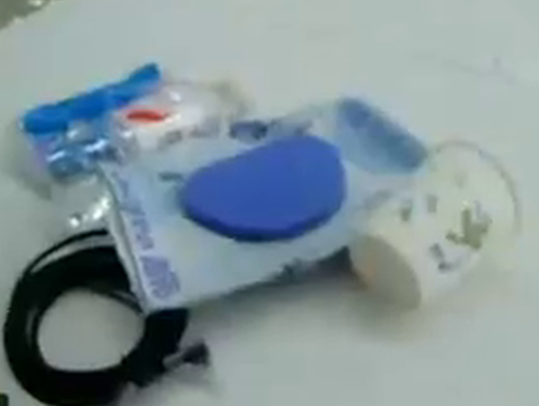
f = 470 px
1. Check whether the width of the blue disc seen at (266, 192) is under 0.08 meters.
No.
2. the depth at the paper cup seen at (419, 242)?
It's roughly 21.4 centimeters from the lens.
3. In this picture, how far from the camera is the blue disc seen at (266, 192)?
Its depth is about 28.0 centimeters.
